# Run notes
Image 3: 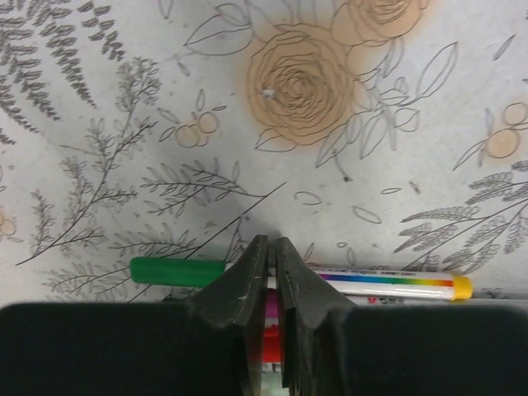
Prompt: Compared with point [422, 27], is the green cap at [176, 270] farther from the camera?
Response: yes

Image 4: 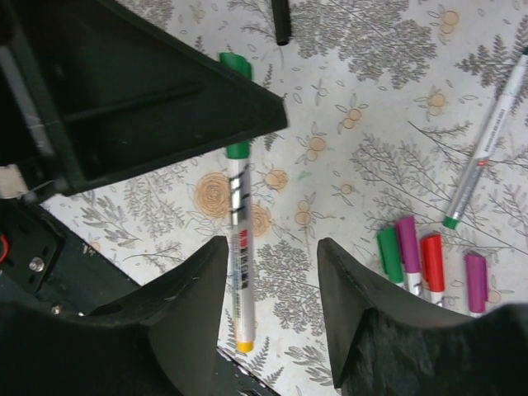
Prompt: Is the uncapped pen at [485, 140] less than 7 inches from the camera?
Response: no

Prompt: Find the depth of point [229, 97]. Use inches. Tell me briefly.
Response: 5.4 inches or so.

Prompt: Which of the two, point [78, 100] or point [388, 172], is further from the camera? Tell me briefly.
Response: Point [388, 172], I'd say.

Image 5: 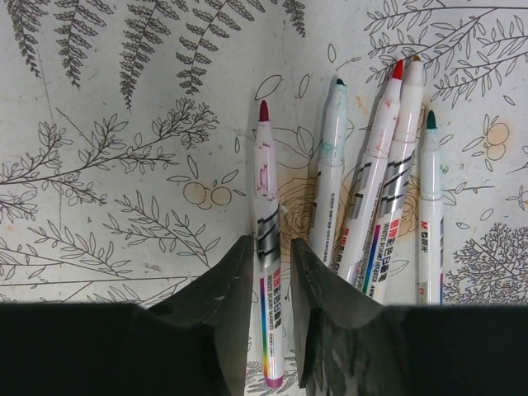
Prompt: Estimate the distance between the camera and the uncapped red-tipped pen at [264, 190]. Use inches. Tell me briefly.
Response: 5.5 inches or so.

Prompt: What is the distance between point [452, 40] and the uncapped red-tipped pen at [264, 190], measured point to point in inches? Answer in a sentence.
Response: I'd say 3.6 inches.

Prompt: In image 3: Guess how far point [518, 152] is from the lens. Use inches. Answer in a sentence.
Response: Its depth is about 5.0 inches.

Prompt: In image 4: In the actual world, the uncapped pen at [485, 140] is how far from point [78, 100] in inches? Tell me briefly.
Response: 9.8 inches

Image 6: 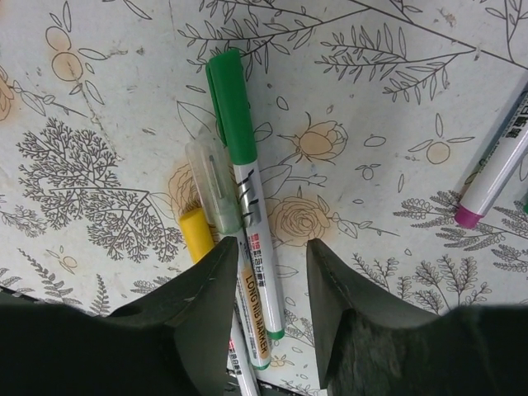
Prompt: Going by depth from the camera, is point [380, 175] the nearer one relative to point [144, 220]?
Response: yes

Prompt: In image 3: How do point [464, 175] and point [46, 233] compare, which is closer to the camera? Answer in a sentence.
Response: Point [464, 175] sits closer.

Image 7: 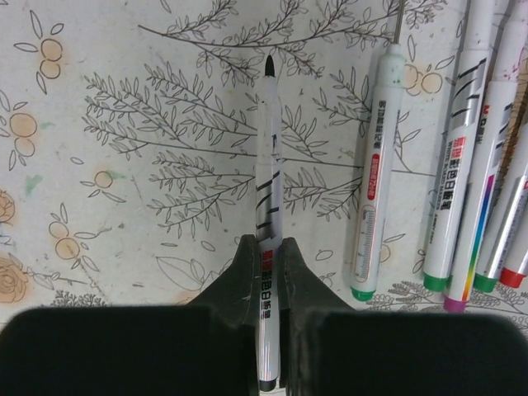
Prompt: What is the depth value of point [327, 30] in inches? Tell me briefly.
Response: About 5.6 inches.

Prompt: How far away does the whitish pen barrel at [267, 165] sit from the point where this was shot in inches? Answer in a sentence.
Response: It's roughly 5.0 inches from the lens.

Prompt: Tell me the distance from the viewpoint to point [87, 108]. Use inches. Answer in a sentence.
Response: That's 6.3 inches.

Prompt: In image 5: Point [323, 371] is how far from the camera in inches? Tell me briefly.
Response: Depth: 2.4 inches.

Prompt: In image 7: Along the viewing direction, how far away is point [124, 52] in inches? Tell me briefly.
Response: 6.0 inches or so.

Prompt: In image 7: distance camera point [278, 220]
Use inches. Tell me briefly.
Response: 5.1 inches, roughly.

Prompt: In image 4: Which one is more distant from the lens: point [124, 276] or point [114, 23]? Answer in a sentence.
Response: That's point [124, 276].

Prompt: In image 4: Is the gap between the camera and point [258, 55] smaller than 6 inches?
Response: no

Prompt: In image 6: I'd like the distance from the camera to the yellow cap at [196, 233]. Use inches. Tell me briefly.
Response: Looks like 6.3 inches.

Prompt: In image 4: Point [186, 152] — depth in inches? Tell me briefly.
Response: Estimated at 5.3 inches.

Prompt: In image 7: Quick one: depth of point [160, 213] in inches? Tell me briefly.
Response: About 6.6 inches from the camera.

